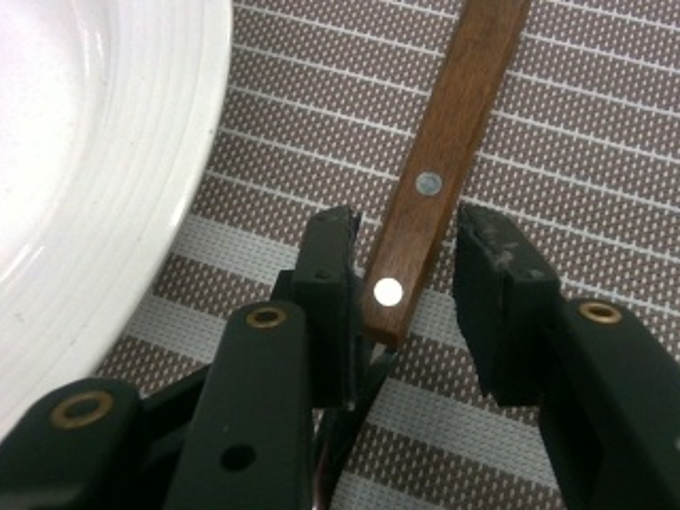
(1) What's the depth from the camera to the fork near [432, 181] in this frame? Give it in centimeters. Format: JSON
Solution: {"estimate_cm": 9.9}
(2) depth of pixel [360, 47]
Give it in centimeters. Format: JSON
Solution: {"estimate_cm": 13.0}
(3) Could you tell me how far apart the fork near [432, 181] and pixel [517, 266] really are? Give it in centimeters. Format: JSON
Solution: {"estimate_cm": 3.6}
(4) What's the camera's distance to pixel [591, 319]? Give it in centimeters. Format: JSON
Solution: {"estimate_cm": 6.1}
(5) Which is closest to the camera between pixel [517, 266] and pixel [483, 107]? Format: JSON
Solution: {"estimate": "pixel [517, 266]"}
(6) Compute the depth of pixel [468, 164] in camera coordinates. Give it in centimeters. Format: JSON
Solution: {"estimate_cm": 10.4}
